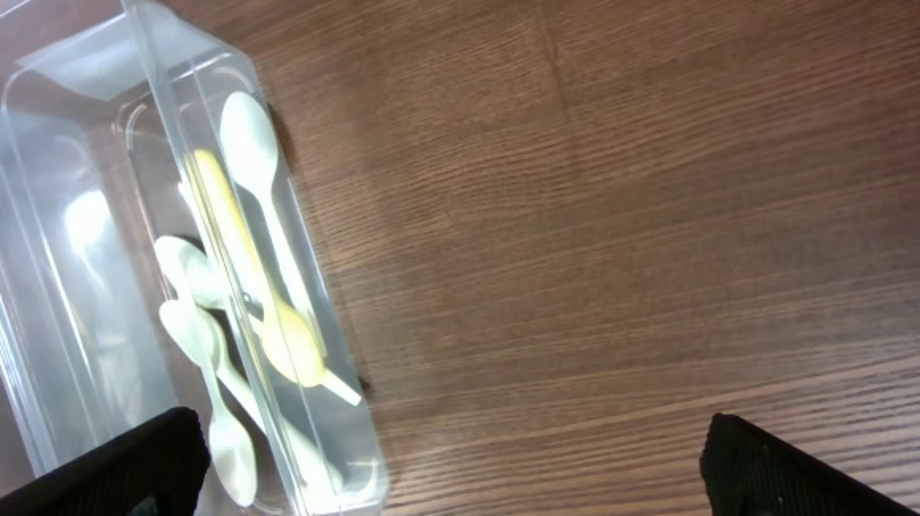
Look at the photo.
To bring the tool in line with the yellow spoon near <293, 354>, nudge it left.
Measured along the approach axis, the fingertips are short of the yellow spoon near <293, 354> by 18cm.
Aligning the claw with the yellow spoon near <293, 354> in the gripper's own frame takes 10cm to the left and 11cm down.
